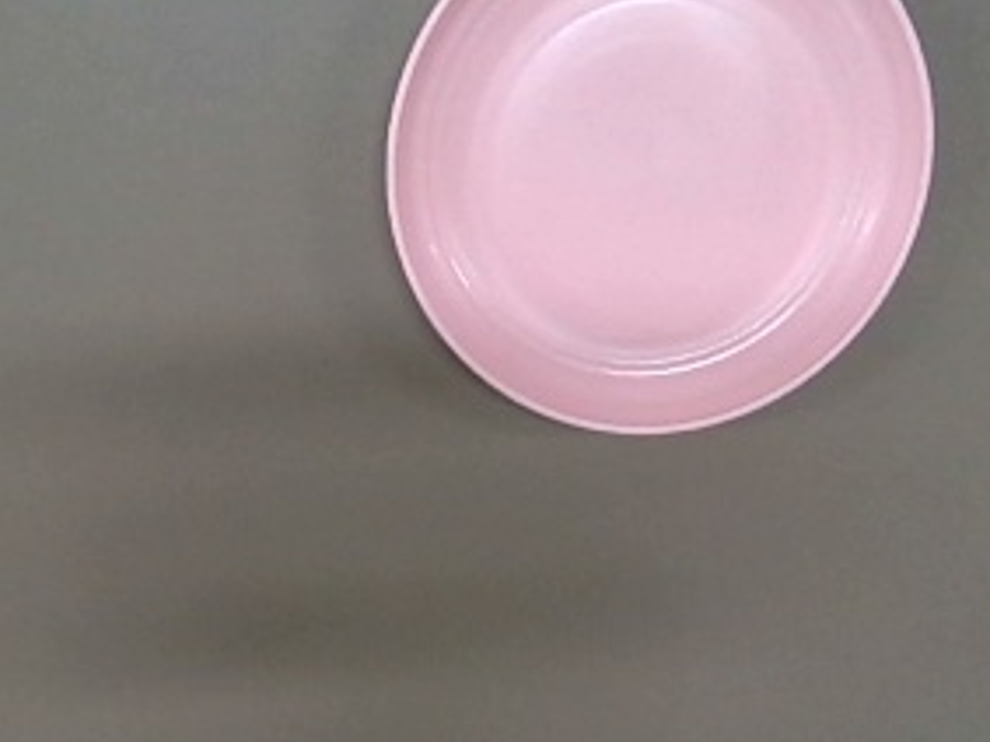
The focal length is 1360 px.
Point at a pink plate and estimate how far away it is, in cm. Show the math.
Location: (662, 103)
Edges: (390, 154), (928, 154)
Apparent span = 928 - 390 = 538 px
Real span ~ 19.5 cm
Distance = focal length * real span / apparent span = 1360 * 19.5 / 538 = 49.3 cm
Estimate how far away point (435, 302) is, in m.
0.51
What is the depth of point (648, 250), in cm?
52.0
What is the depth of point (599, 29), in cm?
49.2
